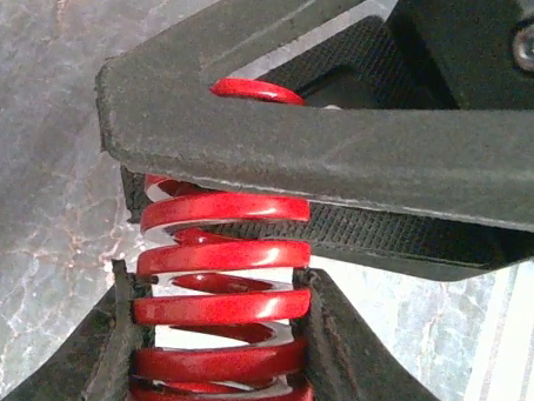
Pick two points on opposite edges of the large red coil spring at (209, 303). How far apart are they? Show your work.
Real span ≈ 2.9 cm
Edge pixels: (138, 299), (307, 310)
Span in the image = √((307 − 138)² + (310 − 299)²) = 169 px
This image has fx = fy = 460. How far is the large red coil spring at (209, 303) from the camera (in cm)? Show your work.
Distance from the camera = focal length × real span ÷ span in the image = 460 × 2.9 ÷ 169 = 7.9 cm
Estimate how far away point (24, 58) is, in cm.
23.2
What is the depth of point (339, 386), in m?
0.06
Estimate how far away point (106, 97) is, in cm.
6.9
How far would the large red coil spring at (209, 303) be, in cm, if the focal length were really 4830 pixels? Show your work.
Distance from the camera = focal length × real span ÷ span in the image = 4830 × 2.9 ÷ 169 = 82.9 cm
